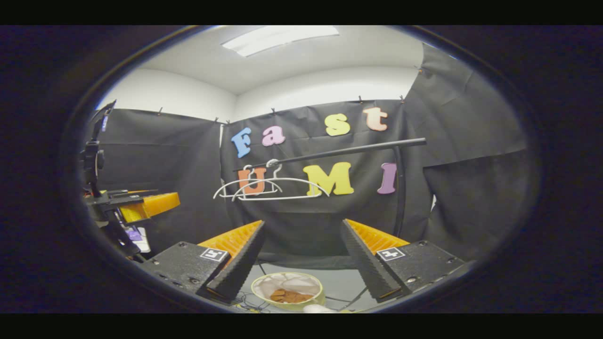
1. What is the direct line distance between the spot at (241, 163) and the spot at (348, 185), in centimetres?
84.1 centimetres
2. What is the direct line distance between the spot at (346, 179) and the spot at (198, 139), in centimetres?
132.4 centimetres
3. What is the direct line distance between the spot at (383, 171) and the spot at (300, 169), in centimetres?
59.4 centimetres
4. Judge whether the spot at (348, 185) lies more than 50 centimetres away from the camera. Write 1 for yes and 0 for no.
1
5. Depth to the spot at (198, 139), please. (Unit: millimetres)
974 millimetres
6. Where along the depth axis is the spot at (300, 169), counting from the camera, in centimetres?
103.7 centimetres
